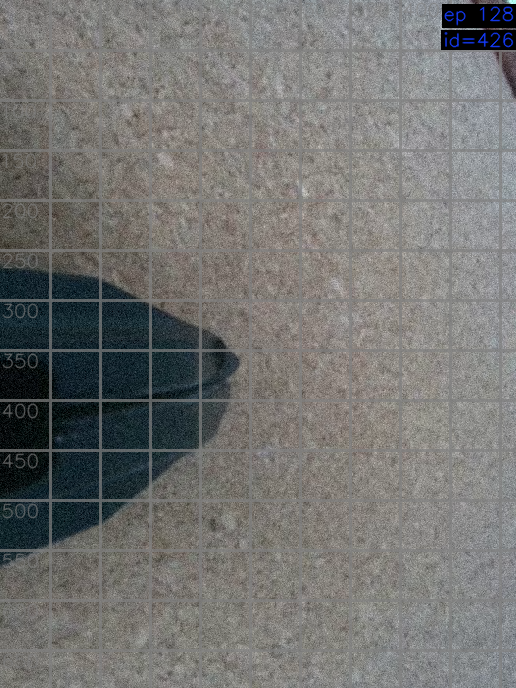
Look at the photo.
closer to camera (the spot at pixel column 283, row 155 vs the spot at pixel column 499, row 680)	The spot at pixel column 283, row 155.
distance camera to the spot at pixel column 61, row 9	9.0 cm.
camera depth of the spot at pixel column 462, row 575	16.2 cm.
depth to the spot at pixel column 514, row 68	18.3 cm.
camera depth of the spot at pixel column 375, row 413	13.8 cm.
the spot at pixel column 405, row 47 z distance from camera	14.8 cm.
